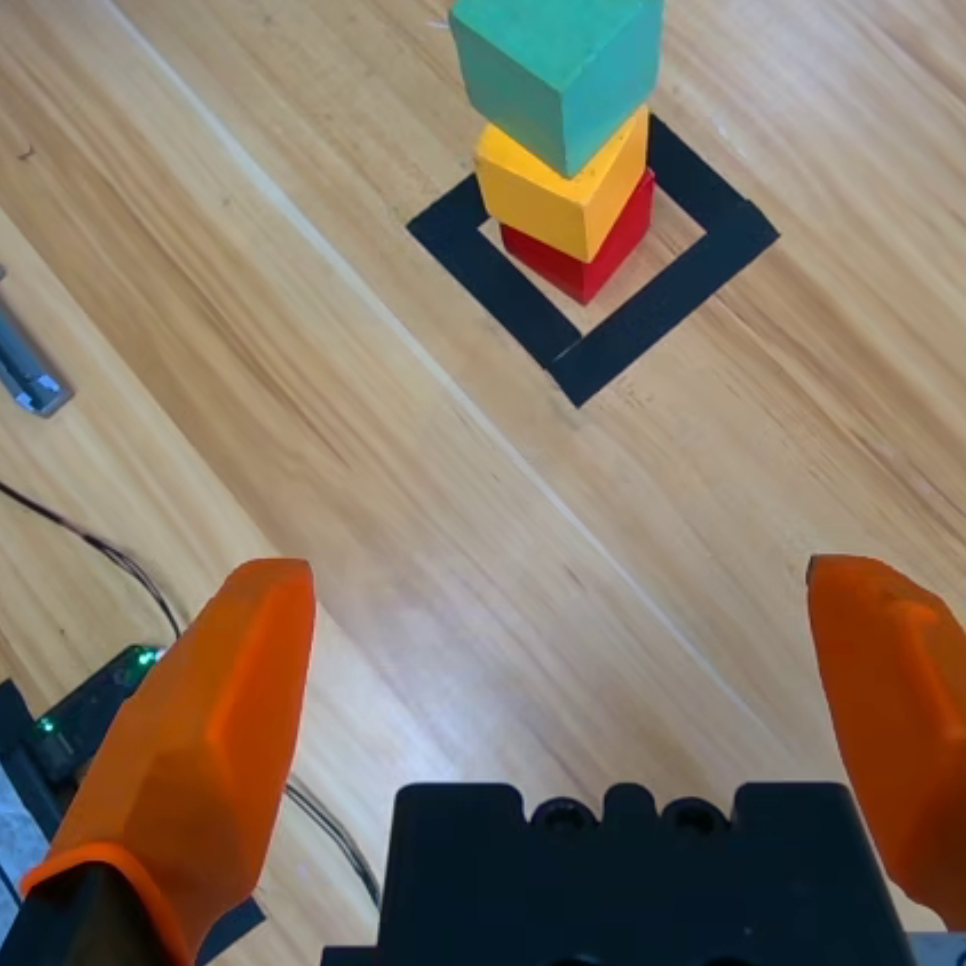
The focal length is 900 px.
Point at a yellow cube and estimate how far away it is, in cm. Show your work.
Location: (568, 211)
Edge pixels: (483, 200), (639, 179)
Apparent size = sqrt((639 - 483)**2 + (200 - 179)**2) = 157 px
Real size ~ 5.2 cm
Distance from the camera = focal length * real size / apparent size = 900 * 5.2 / 157 = 29.8 cm
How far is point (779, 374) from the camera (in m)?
0.331
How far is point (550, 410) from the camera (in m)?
0.336
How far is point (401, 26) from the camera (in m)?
0.368
